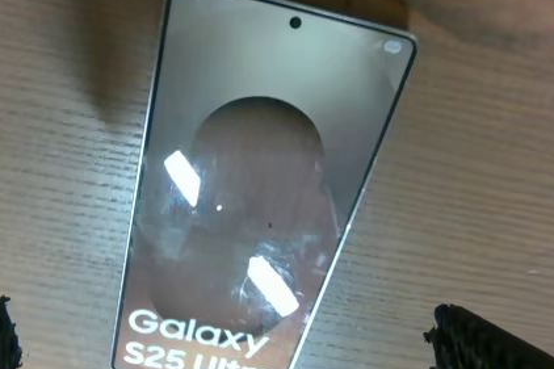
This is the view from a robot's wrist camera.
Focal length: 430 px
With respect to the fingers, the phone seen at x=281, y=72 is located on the right.
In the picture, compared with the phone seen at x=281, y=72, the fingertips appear lower.
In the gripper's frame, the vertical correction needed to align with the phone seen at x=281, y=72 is 4.2 cm up.
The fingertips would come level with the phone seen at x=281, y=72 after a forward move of 6.6 cm.
